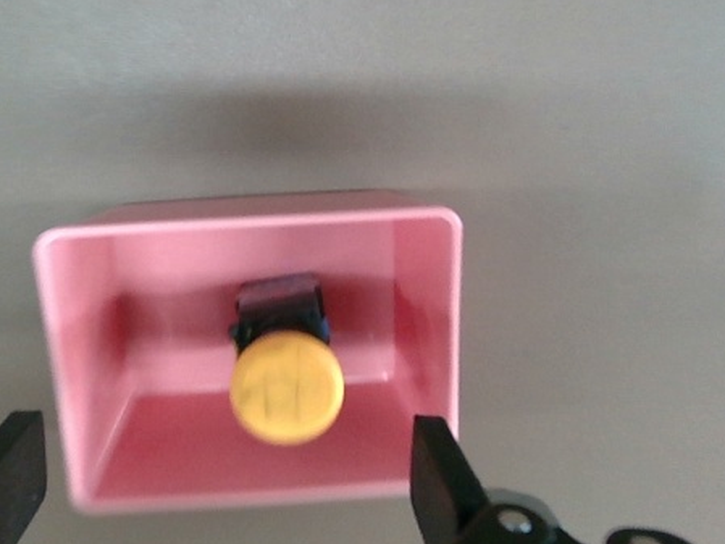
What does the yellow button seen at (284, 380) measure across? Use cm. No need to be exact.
roughly 4cm
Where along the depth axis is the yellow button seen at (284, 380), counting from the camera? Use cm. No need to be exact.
roughly 22cm
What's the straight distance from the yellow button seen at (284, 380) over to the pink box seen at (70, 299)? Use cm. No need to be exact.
roughly 8cm
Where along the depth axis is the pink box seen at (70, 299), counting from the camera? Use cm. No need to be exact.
roughly 23cm
